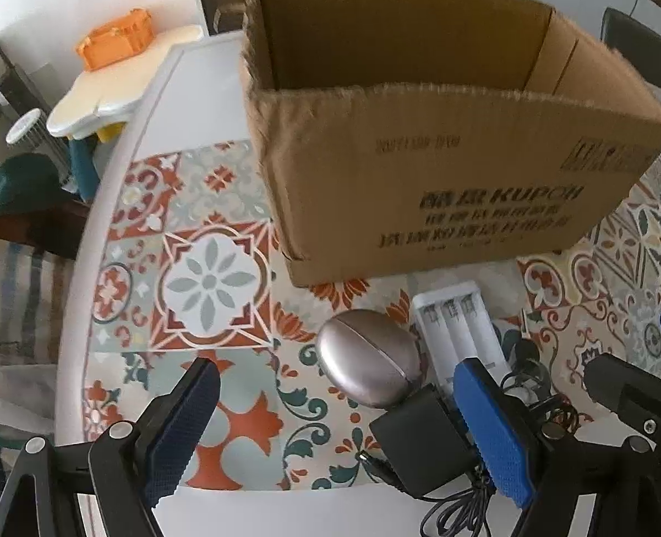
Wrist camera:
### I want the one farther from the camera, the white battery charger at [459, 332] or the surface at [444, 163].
the white battery charger at [459, 332]

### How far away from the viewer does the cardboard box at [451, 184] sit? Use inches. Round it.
~5 in

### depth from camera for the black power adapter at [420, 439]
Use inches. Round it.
~6 in

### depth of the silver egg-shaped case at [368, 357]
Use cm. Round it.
~18 cm

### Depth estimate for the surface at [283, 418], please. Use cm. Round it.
~19 cm

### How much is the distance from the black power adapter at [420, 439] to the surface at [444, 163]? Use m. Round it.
~0.13 m

